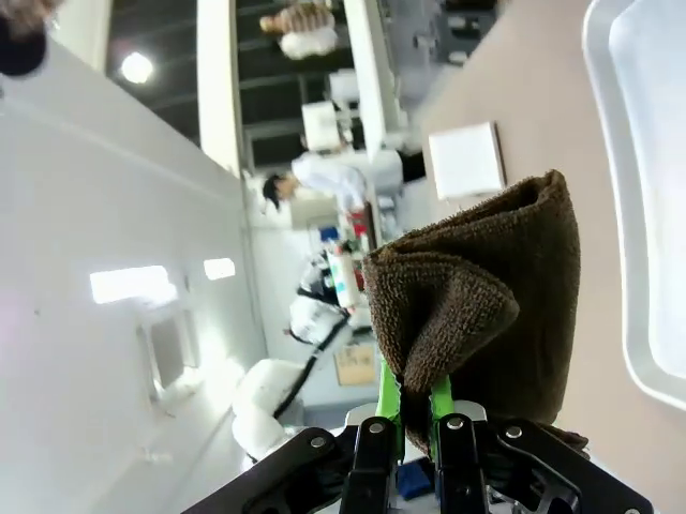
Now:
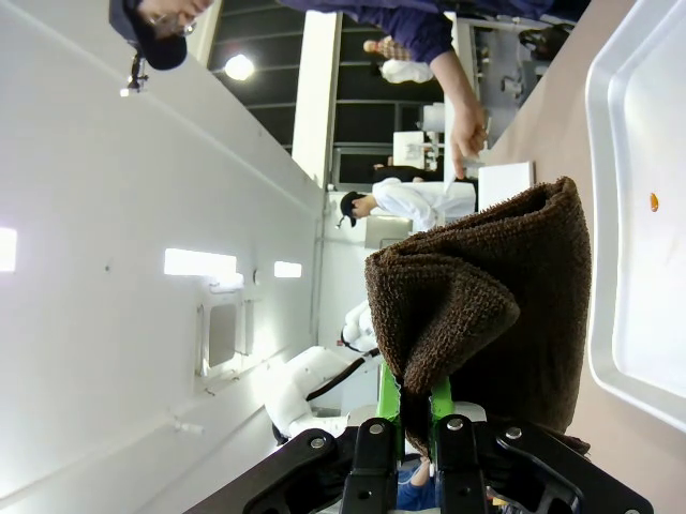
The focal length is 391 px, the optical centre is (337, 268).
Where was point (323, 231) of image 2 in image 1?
[247, 221]
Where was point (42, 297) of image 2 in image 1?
out of view
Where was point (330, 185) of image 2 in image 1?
[246, 172]
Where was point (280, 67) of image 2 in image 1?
[177, 61]
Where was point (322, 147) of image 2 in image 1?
[231, 135]
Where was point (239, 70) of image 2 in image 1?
[137, 71]
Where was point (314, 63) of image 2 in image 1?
[212, 51]
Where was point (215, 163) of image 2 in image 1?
[126, 174]
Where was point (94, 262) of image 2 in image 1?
[21, 310]
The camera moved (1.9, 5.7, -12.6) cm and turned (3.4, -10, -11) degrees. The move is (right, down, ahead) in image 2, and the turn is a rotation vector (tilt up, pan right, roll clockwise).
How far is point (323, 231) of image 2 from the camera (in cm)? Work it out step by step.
In image 1: (247, 221)
Lens distortion: small
Without the rotation = (247, 221) rotated by (-3.4, 10, 11) degrees = (325, 236)
Shift in y = 236 − 231 = 5 px, too small to triangulate
Estimated depth ≈ 590.6 cm
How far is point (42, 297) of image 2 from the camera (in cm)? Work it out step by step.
In image 1: out of view, so can't triangulate
Estimated depth ≈ 143.7 cm
